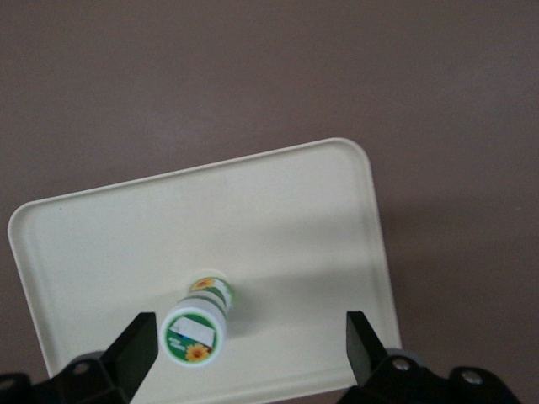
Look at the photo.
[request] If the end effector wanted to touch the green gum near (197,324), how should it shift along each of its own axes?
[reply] Left: 50 mm, down: 53 mm, forward: 89 mm.
